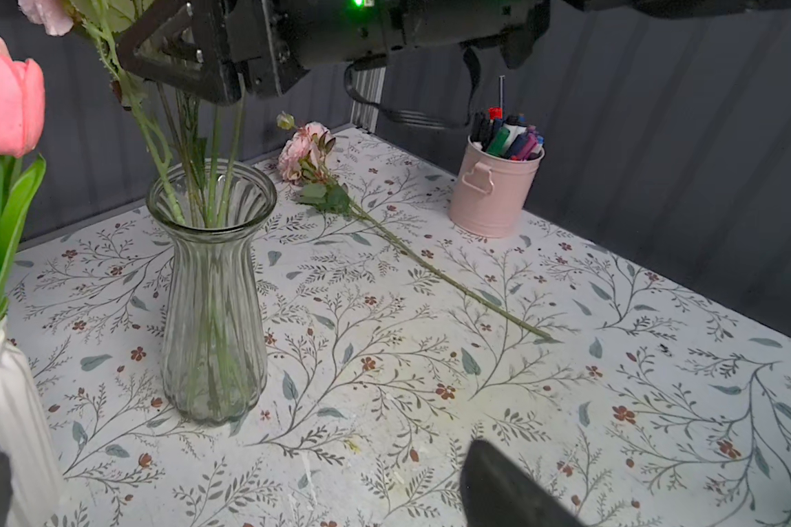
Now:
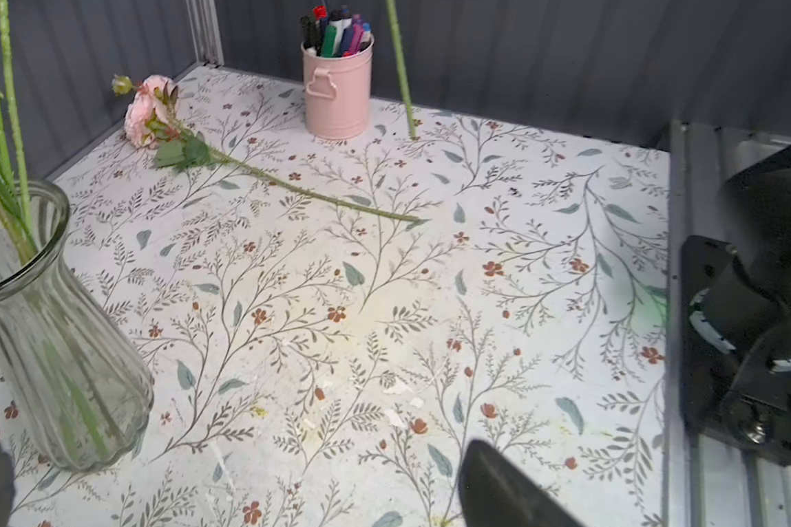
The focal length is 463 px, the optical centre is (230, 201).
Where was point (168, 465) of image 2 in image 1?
[260, 455]
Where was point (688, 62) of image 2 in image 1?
out of view
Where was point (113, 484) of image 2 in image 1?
[209, 450]
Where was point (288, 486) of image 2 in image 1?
[367, 523]
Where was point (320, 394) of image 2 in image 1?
[415, 456]
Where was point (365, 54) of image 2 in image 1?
[532, 164]
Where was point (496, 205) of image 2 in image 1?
[640, 355]
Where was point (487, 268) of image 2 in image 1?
[618, 411]
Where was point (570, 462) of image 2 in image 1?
out of view
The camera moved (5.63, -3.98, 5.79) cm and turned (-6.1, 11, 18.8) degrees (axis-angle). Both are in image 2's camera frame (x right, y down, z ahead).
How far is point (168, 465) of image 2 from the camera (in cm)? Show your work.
Same point in image 1: (260, 455)
Lens distortion: small, but non-square pixels can throw off triangulation
Depth by eye: about 37.2 cm
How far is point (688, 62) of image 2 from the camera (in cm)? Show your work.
Same point in image 1: out of view, so can't triangulate
Depth by eye: about 54.3 cm
